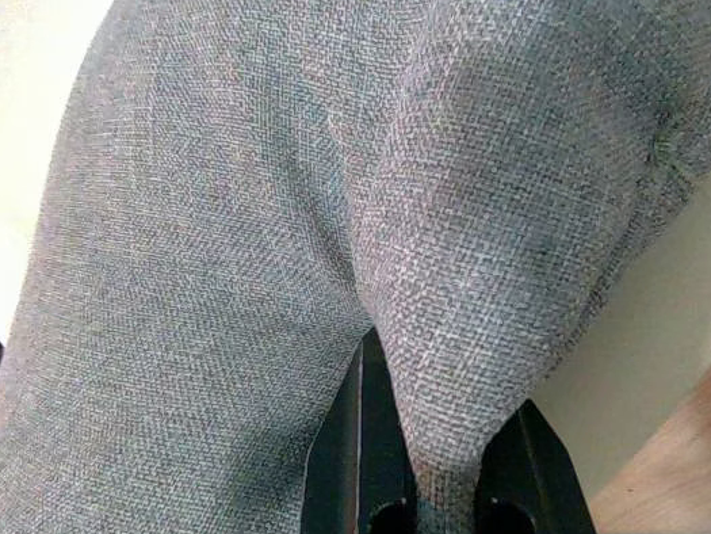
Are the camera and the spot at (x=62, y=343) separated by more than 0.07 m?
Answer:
yes
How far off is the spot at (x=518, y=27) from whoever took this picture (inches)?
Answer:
Approximately 2.6 in.
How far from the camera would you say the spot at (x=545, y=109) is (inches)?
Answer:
2.6 in.
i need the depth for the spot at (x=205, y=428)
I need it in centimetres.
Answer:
9.6 cm from the camera.
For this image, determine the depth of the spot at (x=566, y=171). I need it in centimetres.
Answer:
Roughly 6.7 cm from the viewpoint.
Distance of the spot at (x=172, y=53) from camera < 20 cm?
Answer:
yes
